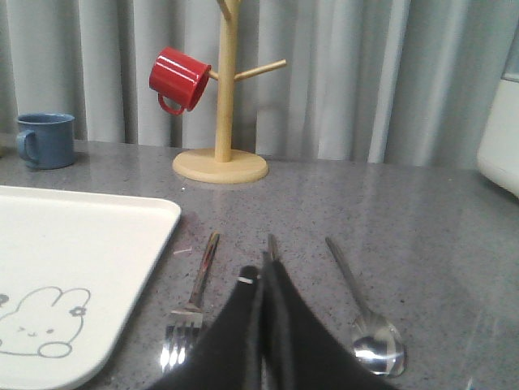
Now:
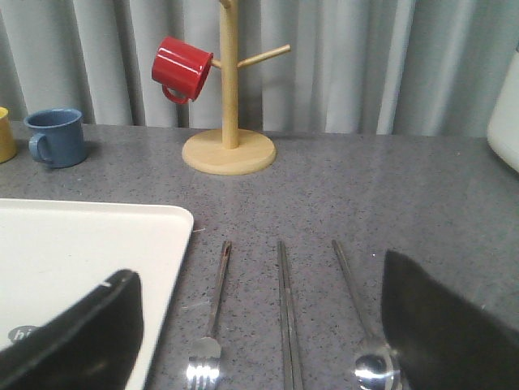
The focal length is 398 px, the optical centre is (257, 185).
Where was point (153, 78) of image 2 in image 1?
[150, 86]
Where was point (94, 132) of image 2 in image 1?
[84, 145]
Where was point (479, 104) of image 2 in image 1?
[467, 136]
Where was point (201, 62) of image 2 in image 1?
[198, 71]
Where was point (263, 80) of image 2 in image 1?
[258, 103]
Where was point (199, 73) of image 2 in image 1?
[195, 82]
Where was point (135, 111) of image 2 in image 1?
[128, 132]
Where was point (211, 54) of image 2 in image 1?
[209, 65]
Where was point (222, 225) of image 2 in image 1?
[211, 220]
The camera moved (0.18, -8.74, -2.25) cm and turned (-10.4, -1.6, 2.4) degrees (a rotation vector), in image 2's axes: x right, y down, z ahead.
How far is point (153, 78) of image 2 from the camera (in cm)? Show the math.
Same point in image 1: (150, 86)
Lens distortion: small
Without the rotation = (150, 86) rotated by (10.4, 1.6, -2.4) degrees = (150, 11)
Disparity in y = 11 - 78 = -67 px
Pixels from centre = 11 - 185 = -174 px
Depth = (focal length * move down - pixels from centre * move ahead) / disparity = (398 * (-8.74) - (-174) * (-2.25)) / (-67) = (-3478.52 - 391.5) / (-67) = -3870.02 / (-67) = 57.8 cm
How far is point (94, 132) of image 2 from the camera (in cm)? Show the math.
Same point in image 1: (84, 145)
Lens distortion: small
Without the rotation = (84, 145) rotated by (10.4, 1.6, -2.4) degrees = (88, 78)
Disparity in y = 78 - 132 = -54 px
Pixels from centre = 78 - 185 = -107 px
Depth = (focal length * move down - pixels from centre * move ahead) / disparity = (398 * (-8.74) - (-107) * (-2.25)) / (-54) = (-3478.52 - 240.75) / (-54) = -3719.27 / (-54) = 68.9 cm
